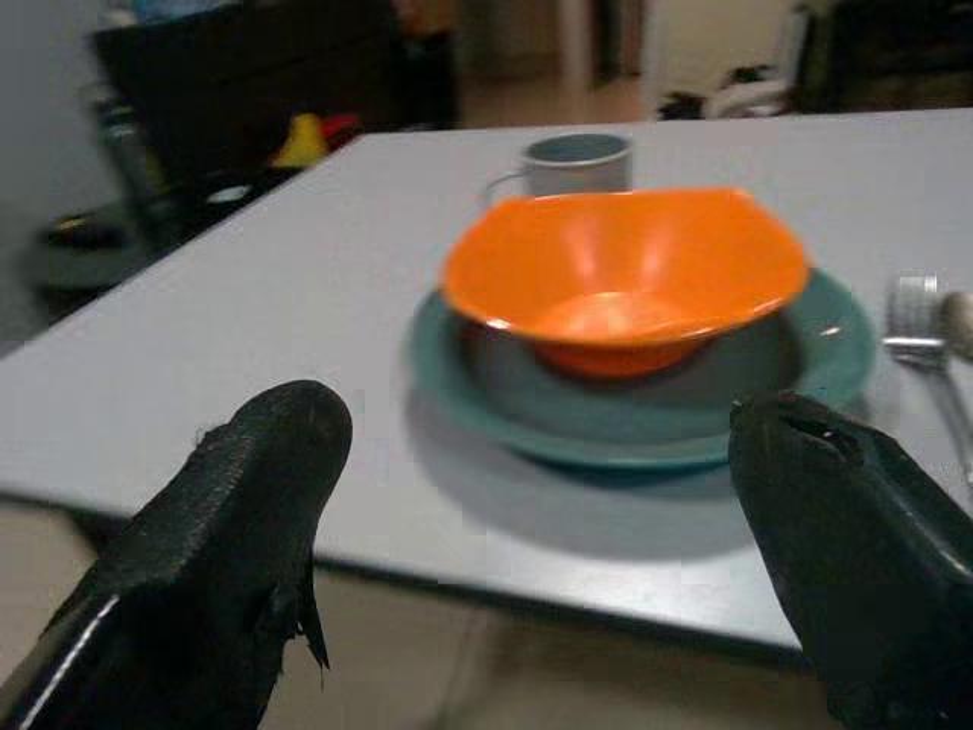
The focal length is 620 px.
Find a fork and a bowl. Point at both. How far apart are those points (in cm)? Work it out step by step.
Fork: at (914, 341), depth ≈ 32.3 cm
Bowl: at (619, 282), depth ≈ 38.3 cm
Gap across the image ≈ 14.7 cm
Depth gap = 38.3 − 32.3 = 6.0 cm
Straight-line distance = √(gap across the image² + depth gap²) = √(14.7² + 6.0²) = 15.9 cm
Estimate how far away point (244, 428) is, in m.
0.08
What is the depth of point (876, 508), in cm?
6.7
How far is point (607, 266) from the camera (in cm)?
38.5
